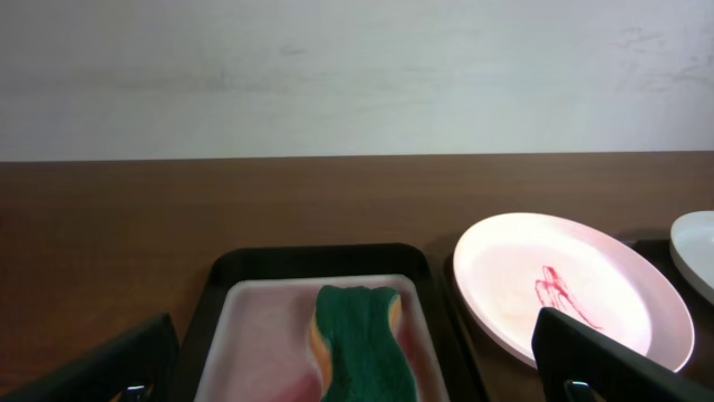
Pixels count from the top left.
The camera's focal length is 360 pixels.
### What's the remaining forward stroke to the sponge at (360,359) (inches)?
3.9 inches more.

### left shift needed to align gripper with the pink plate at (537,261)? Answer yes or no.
No.

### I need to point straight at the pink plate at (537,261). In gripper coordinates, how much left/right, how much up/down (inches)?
It's 7.0 inches right and 5.5 inches down in the gripper's frame.

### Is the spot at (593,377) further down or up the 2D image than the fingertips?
The spot at (593,377) is further down in the 2D image.

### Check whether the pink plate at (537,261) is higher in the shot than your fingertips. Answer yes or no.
Yes.

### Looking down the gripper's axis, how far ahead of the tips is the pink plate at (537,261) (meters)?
Approximately 0.227 meters.

